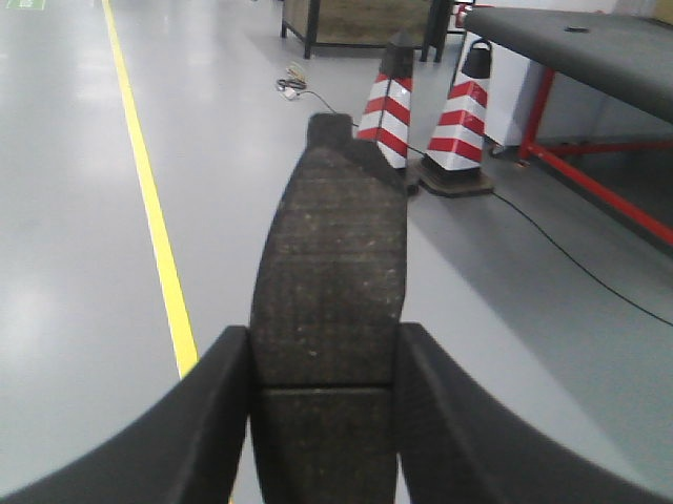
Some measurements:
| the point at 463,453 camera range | 0.08 m |
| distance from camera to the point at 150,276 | 1.70 m |
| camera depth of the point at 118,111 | 2.79 m |
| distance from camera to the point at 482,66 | 2.29 m |
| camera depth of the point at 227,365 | 0.10 m |
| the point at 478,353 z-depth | 1.60 m |
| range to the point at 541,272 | 2.01 m |
